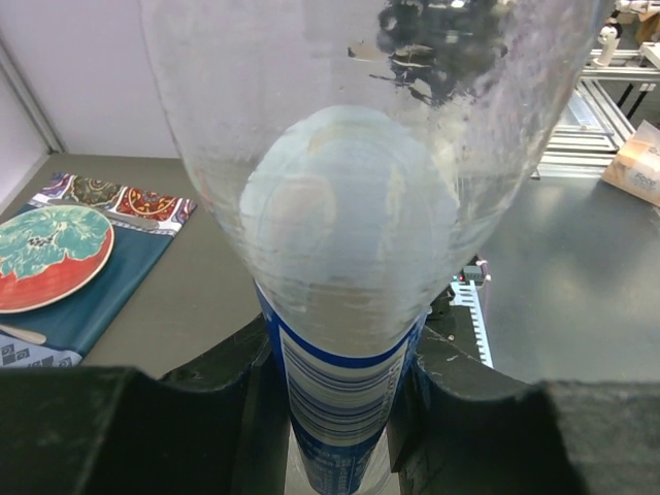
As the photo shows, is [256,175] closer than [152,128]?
Yes

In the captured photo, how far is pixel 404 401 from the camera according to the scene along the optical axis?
0.088 metres

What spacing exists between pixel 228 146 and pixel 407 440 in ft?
0.224

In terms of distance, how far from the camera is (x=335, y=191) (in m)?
0.060

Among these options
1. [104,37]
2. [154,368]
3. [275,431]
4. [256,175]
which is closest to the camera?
[256,175]

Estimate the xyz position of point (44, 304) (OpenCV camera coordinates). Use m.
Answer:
(-0.417, 0.081, 0.572)

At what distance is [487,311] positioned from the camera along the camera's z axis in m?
0.609

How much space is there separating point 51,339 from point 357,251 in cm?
64.7

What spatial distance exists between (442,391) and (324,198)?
3.6 centimetres

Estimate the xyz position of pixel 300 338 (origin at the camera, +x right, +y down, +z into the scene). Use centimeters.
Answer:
(-0.7, 1.7, 7.7)

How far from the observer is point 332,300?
6.9 centimetres

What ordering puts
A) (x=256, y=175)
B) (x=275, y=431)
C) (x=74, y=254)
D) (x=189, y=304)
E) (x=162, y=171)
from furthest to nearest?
(x=162, y=171), (x=74, y=254), (x=189, y=304), (x=275, y=431), (x=256, y=175)

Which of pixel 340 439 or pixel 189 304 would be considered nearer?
pixel 340 439

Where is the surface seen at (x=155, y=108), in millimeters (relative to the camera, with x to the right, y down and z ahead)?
(-361, -279, 801)

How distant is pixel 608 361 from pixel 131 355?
2.172ft

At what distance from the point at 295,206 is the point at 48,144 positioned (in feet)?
3.396

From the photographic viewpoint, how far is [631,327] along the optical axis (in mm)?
592

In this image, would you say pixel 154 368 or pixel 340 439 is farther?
pixel 154 368

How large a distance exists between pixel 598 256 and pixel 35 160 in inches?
43.78

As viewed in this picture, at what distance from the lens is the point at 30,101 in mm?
795

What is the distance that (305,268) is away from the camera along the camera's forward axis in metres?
0.066

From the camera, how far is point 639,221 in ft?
2.437

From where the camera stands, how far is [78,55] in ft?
2.393
